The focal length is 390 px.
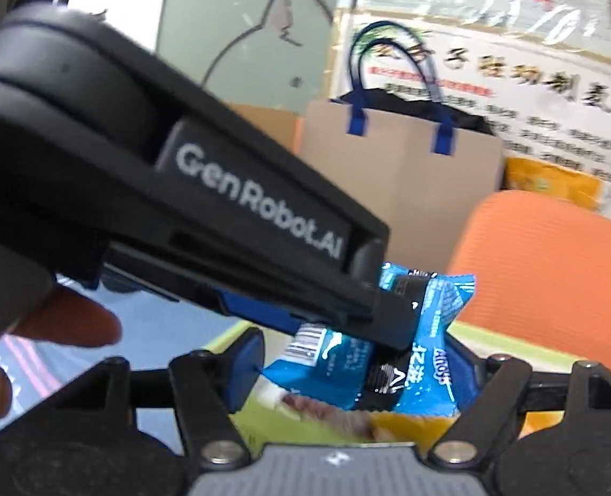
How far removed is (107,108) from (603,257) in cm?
70.6

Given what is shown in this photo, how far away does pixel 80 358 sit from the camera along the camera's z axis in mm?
332

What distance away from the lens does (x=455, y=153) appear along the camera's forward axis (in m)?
0.711

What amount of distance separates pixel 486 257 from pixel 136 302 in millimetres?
529

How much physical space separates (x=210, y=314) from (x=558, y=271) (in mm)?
535

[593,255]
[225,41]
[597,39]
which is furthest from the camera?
[225,41]

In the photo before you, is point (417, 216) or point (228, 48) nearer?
point (417, 216)

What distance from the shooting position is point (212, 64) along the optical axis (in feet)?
4.233

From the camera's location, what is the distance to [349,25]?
3.131ft

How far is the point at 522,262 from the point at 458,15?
0.642 metres

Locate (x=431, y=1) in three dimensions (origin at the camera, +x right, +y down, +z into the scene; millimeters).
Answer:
(306, -625, 827)

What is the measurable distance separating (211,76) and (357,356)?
54.58 inches

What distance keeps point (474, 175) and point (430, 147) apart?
0.341 feet

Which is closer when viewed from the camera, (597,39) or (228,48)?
(597,39)

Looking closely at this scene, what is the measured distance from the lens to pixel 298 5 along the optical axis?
1.055 m

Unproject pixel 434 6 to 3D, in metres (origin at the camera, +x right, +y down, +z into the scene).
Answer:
(0.311, -0.612, 0.826)

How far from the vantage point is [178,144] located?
49 mm

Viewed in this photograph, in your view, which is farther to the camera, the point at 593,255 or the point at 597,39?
the point at 597,39

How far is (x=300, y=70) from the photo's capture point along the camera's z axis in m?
1.122

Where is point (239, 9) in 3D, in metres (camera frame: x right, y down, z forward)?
(-0.243, -0.810, 1.168)

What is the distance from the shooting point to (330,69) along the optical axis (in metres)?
1.022

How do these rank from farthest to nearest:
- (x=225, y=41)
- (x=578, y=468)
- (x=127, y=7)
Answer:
(x=127, y=7) → (x=225, y=41) → (x=578, y=468)

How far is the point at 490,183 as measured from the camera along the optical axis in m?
0.696
